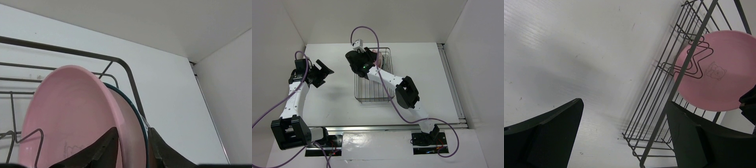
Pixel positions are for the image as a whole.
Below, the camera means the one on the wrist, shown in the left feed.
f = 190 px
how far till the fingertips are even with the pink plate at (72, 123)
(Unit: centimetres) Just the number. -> 4.2
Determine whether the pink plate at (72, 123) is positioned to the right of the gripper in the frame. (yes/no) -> No.
